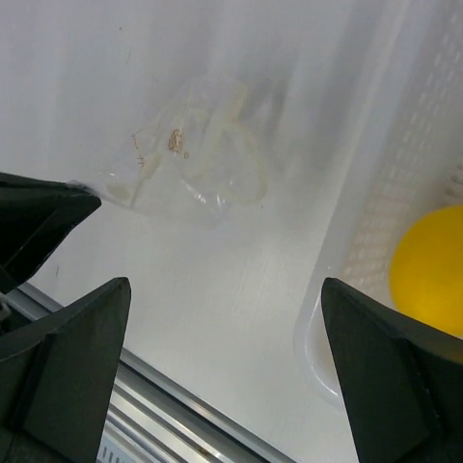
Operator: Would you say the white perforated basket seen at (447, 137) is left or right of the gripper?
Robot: Right.
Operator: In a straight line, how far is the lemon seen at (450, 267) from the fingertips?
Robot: Roughly 0.149 metres.
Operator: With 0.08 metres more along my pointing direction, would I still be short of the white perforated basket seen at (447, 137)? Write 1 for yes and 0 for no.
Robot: 1
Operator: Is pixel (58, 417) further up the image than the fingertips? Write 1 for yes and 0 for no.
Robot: 0.
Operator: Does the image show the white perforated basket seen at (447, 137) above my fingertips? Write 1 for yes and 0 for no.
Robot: 1.
